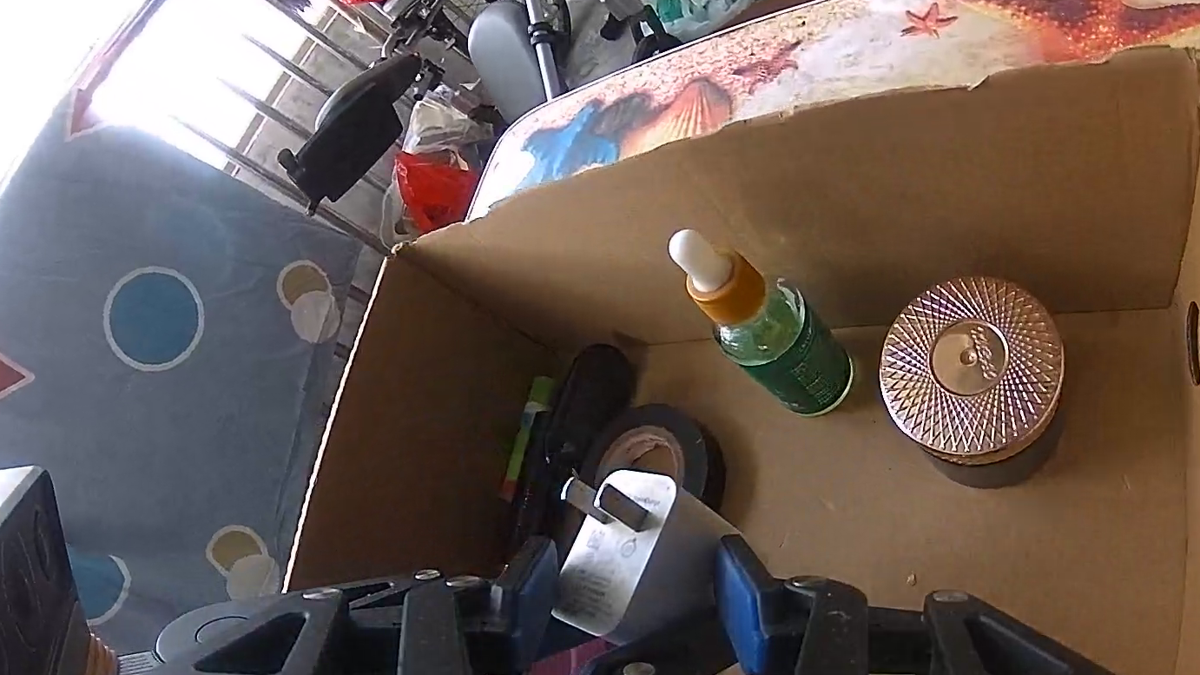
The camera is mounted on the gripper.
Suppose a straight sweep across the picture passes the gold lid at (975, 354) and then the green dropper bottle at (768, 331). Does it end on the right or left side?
left
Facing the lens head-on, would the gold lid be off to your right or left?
left
